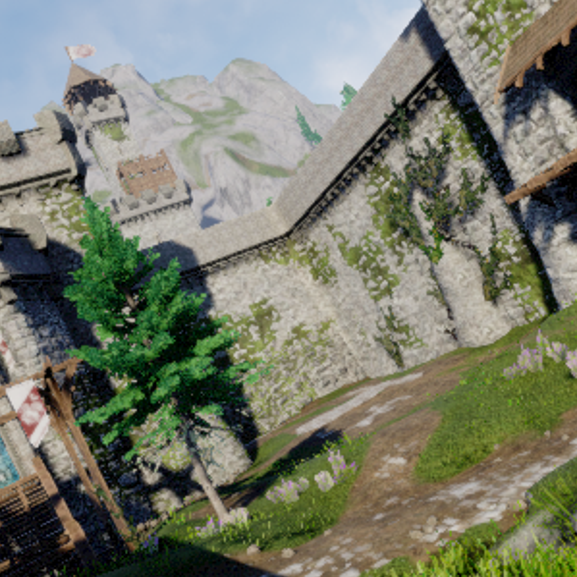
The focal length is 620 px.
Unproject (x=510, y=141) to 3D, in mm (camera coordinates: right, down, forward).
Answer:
(9265, -5972, 25350)

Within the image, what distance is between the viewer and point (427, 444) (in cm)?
1602

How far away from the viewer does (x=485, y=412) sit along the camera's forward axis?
53.5 feet

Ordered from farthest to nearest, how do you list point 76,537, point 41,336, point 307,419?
point 307,419 > point 41,336 > point 76,537

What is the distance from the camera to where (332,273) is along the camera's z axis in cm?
4694

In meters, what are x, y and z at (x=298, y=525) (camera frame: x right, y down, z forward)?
(0.28, 5.96, 15.04)

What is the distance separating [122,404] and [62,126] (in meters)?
23.5

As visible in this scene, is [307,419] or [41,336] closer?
[41,336]

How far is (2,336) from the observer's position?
29886mm

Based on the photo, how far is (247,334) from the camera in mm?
46499

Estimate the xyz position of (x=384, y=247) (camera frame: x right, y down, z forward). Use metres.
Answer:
(6.45, -2.50, 40.28)

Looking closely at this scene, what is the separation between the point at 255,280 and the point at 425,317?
1462cm

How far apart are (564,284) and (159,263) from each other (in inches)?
1151

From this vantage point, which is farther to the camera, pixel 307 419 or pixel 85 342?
pixel 307 419

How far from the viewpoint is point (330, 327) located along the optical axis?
4898 centimetres

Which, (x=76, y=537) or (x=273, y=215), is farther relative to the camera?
(x=273, y=215)

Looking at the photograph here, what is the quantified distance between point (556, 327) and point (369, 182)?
20.2 metres

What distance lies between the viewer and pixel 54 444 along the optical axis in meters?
29.1

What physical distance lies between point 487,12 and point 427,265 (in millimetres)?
15974

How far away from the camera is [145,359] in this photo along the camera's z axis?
765 inches

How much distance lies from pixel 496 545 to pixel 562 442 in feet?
15.0

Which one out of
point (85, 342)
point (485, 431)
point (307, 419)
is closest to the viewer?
point (485, 431)

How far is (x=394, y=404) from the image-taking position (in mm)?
30186
